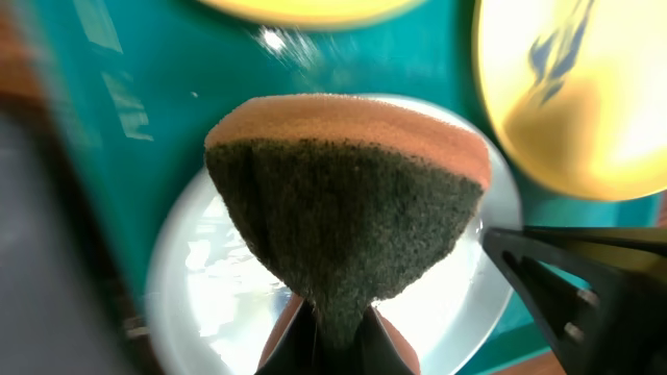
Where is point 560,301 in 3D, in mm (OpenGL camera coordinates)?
(112, -56, -166)

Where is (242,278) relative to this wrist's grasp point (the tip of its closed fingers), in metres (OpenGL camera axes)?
(-0.045, -0.011, -0.074)

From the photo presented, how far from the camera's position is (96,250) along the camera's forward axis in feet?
0.48

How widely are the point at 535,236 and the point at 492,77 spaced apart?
8.1cm

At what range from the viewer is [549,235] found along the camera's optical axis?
0.538 feet

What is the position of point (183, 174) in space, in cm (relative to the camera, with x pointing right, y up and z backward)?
(-6.7, 0.6, -15.0)

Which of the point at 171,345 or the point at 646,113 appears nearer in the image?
the point at 171,345

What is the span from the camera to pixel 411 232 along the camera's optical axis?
64mm

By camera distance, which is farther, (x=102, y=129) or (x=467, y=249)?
(x=467, y=249)

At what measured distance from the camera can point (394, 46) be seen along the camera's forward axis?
156 mm

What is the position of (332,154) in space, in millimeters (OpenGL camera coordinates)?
(0, 6, -56)

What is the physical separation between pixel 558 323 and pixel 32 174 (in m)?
0.24

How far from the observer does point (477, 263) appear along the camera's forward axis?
0.20 metres

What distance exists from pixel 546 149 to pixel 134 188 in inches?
8.21

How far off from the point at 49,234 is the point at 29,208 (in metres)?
0.01

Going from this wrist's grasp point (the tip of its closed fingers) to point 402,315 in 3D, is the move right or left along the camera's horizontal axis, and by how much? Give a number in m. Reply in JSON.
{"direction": "right", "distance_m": 0.041}

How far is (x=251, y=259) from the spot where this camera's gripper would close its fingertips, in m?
0.08

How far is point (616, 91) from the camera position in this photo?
0.19m

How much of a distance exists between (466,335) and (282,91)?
0.18m

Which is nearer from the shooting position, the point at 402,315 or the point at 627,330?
the point at 627,330

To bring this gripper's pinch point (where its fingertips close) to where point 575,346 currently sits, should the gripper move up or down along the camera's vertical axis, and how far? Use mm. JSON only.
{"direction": "down", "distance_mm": 35}

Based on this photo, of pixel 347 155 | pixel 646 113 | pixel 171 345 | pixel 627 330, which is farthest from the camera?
pixel 646 113

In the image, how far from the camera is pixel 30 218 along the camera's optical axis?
135 millimetres

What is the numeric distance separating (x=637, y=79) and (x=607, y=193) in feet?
0.22

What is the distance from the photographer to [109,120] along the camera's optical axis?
0.13m

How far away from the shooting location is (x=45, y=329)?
150 mm

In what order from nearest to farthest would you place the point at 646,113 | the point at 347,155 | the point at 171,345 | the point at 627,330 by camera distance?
the point at 347,155, the point at 627,330, the point at 171,345, the point at 646,113
